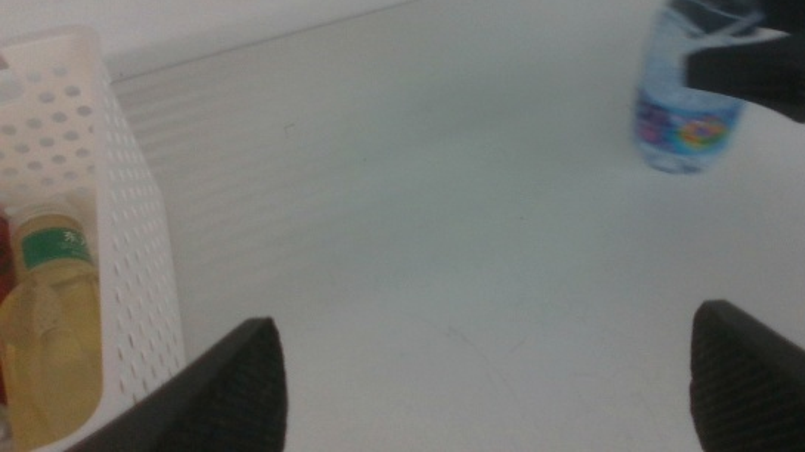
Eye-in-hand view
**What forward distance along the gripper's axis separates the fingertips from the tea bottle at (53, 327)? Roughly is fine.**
about 20 cm

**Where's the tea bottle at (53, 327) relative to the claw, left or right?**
left

